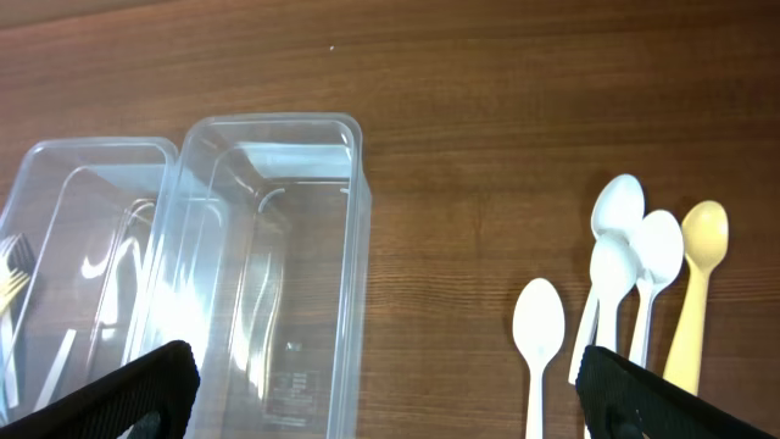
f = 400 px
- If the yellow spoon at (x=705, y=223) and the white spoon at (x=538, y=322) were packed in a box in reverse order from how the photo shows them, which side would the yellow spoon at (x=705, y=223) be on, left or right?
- left
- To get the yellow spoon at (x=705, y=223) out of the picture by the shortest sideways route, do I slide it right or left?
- right
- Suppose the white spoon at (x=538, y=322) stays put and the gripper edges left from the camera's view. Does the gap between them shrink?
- no
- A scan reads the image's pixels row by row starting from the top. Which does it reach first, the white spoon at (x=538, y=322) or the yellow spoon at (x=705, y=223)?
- the yellow spoon
